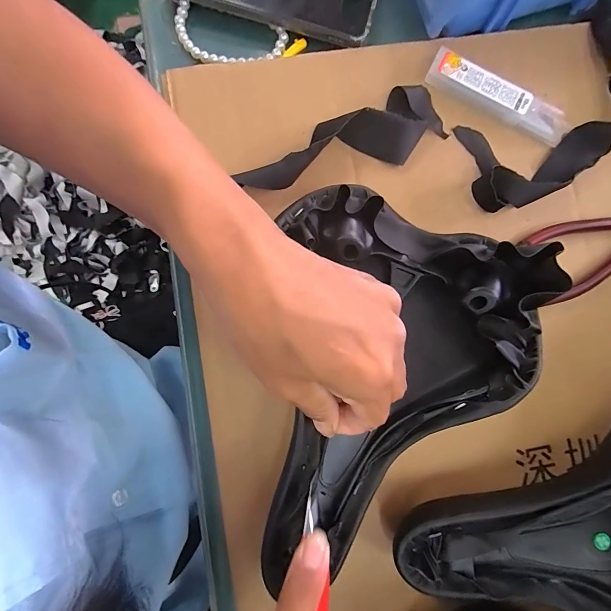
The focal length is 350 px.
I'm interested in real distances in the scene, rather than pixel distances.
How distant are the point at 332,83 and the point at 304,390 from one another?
23.5 cm

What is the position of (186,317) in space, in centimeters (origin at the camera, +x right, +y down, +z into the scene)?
(-8.7, 0.9, 25.9)

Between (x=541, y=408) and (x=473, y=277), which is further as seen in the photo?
(x=541, y=408)

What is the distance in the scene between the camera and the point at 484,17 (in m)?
0.273

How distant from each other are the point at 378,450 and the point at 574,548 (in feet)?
0.452

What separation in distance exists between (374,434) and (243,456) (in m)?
0.090

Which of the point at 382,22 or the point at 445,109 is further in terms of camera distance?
the point at 382,22

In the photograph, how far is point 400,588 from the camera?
0.790 ft

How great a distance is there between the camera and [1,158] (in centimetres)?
88.2

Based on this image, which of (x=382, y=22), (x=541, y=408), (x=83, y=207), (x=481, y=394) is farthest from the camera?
(x=83, y=207)

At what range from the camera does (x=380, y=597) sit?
243mm

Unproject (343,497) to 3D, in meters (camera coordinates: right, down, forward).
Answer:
(0.023, 0.116, 0.210)

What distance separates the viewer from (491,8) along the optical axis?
26.6 centimetres

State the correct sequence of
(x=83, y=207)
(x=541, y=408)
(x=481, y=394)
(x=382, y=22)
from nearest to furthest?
(x=481, y=394), (x=541, y=408), (x=382, y=22), (x=83, y=207)

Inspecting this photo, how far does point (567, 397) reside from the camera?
0.260 m

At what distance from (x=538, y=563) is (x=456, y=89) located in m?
0.326

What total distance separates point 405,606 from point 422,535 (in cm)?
7.4

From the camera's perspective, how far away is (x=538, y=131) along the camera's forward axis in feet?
0.859

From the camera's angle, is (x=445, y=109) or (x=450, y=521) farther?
(x=445, y=109)

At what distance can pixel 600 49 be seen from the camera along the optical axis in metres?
0.276

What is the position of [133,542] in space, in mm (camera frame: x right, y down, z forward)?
(-124, 171, 255)

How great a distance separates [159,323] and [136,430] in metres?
0.149

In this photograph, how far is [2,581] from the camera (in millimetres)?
138
